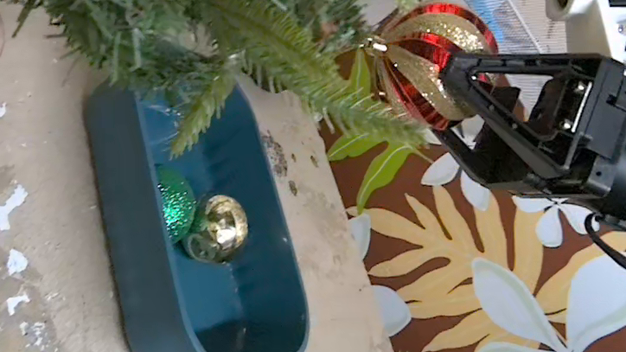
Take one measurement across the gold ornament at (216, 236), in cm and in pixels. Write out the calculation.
Real span: about 5.2 cm
Edge pixels: (205, 262), (233, 199)
Span in pixels = sqrt((233 - 205)^2 + (262 - 199)^2) = 69 px
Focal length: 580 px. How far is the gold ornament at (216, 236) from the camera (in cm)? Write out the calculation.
Distance from the camera = focal length * real span / span in pixels = 580 * 5.2 / 69 = 43.7 cm
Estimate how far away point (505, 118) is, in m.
0.323
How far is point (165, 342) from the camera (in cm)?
36.6
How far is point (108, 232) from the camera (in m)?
0.412
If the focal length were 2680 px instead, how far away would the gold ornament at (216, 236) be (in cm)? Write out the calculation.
Distance from the camera = focal length * real span / span in pixels = 2680 * 5.2 / 69 = 202.0 cm
